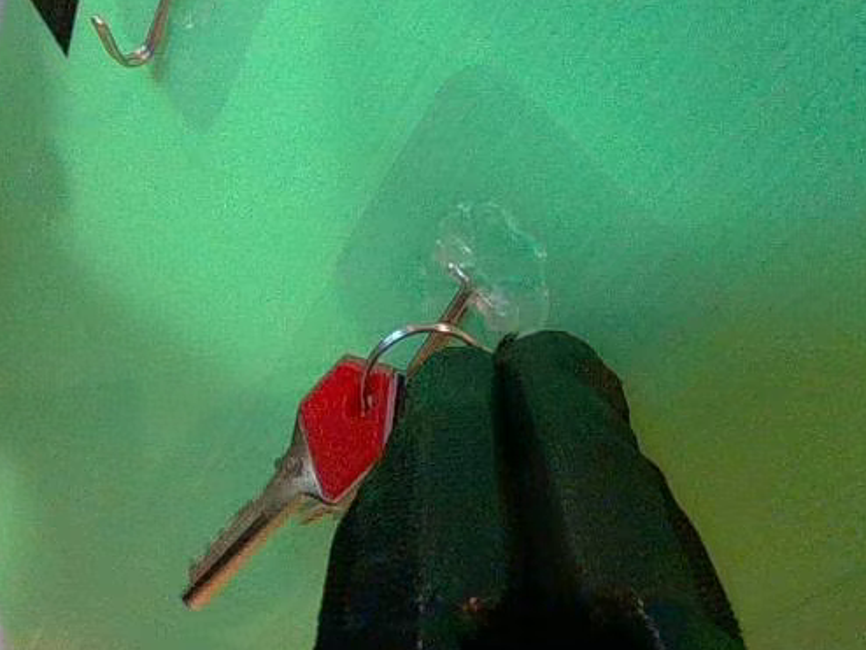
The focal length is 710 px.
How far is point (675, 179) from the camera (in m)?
0.092
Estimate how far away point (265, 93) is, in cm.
14.3
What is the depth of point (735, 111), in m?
0.087
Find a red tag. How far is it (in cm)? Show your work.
Pixel: (347, 438)
Opposite edges: (321, 490), (364, 361)
Apparent size = √((364 - 321)² + (490 - 361)²) = 136 px
Actual size ≈ 1.9 cm
Depth = focal length × actual size / apparent size = 710 × 1.9 / 136 = 9.9 cm
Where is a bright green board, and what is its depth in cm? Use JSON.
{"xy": [724, 93], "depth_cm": 8.7}
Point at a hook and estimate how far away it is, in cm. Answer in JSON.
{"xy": [156, 32], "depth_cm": 15.9}
